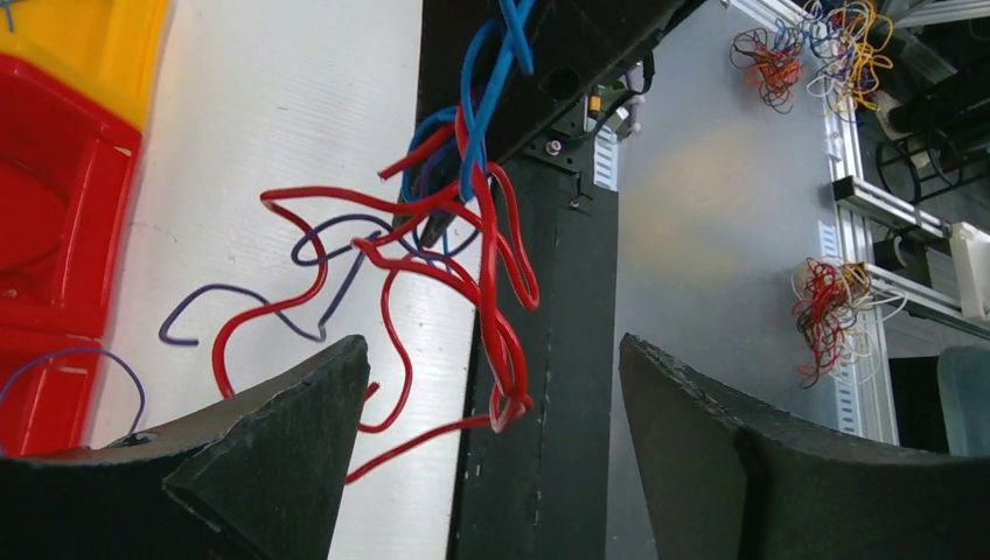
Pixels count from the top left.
### Moving sideways, through which edge could the red plastic bin near (x=70, y=146) leave the frame after the shorter trip: left or right?
left

### Would the red plastic bin near (x=70, y=146) be left of centre in a horizontally flipped copy of this image?
no

